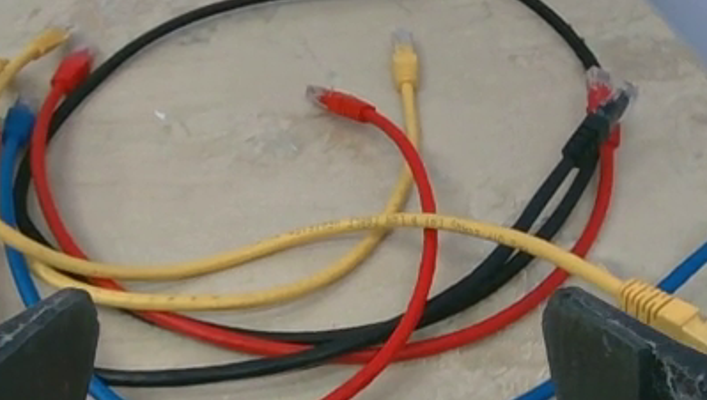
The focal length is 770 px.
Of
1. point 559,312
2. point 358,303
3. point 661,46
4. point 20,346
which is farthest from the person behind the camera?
point 661,46

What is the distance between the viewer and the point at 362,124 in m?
0.38

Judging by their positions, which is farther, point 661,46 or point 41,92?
point 661,46

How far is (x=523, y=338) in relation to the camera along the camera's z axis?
0.29 m

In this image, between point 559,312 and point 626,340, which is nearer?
point 626,340

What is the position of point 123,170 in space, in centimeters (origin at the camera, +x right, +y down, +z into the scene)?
(-10.7, -1.3, 35.4)

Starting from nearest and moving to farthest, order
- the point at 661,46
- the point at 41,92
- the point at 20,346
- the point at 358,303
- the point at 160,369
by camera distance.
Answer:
the point at 20,346
the point at 160,369
the point at 358,303
the point at 41,92
the point at 661,46

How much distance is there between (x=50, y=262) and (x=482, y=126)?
208mm

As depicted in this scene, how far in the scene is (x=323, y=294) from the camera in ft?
1.00

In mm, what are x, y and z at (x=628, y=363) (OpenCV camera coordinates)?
(39, 24, 111)

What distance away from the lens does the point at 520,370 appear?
0.919 feet

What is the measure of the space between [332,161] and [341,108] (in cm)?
2.6

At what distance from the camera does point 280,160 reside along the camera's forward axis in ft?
1.18

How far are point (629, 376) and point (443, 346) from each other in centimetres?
17.6

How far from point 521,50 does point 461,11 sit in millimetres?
49

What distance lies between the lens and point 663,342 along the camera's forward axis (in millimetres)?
113

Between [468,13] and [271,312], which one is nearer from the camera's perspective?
[271,312]

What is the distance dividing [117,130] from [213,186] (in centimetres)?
6.5

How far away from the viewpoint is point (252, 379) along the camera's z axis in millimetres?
275

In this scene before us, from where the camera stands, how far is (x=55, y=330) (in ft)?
0.41

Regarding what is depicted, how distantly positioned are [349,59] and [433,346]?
19.0 cm

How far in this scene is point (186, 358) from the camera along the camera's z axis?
11.07 inches

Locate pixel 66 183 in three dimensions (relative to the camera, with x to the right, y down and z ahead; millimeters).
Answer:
(-132, -8, 348)
